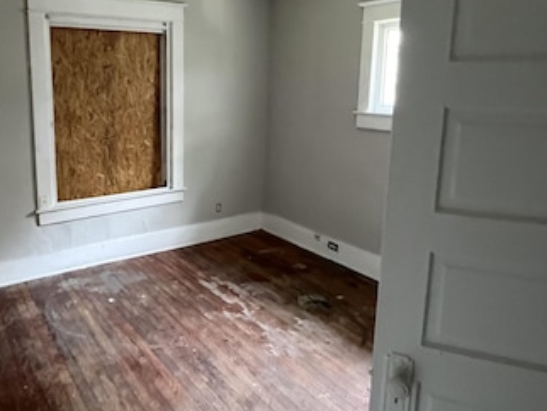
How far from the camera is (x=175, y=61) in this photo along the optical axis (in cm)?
337

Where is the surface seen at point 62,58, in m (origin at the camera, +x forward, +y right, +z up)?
(2.81, -1.57, 1.09)

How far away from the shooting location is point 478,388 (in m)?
1.09

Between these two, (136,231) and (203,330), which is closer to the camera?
(203,330)

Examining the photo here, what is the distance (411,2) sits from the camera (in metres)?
0.96

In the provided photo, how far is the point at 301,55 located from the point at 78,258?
8.41ft

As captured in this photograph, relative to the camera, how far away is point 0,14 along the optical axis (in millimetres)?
2436

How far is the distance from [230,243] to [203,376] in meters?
1.85

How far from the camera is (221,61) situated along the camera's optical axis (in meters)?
3.71

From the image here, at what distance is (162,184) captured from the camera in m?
3.67

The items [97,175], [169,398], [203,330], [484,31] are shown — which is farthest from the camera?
[97,175]

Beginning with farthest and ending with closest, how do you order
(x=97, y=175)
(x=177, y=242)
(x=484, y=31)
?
(x=177, y=242) → (x=97, y=175) → (x=484, y=31)

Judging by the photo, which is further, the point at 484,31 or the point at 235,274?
the point at 235,274

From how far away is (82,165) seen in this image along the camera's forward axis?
3140 mm

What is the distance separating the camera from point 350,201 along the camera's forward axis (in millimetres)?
3615

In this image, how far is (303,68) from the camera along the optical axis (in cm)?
375

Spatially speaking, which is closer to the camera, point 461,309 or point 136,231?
point 461,309

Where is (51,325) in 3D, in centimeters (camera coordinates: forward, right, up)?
(257, -141, -74)

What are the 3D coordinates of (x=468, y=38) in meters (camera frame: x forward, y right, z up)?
(0.94, 0.39, 0.36)

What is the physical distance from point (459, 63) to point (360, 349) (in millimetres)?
2088

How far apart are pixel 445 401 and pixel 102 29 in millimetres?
3058

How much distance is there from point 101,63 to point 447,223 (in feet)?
9.38

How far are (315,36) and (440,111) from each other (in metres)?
2.88
